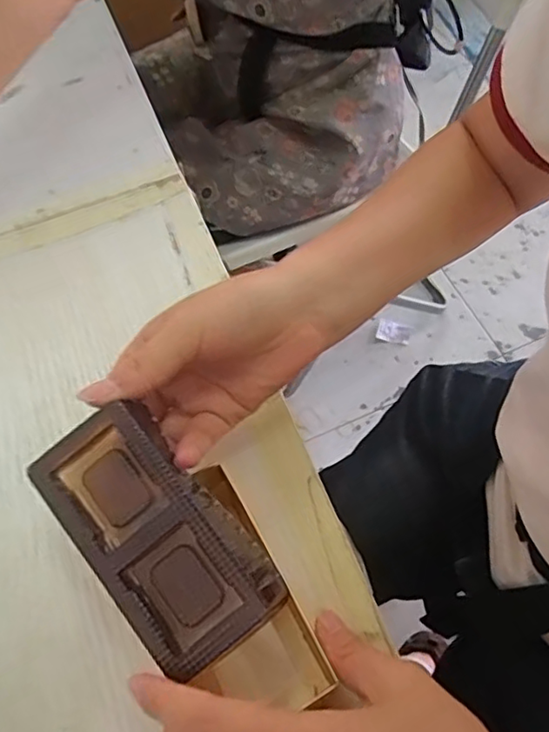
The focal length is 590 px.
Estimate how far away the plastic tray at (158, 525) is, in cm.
24.6
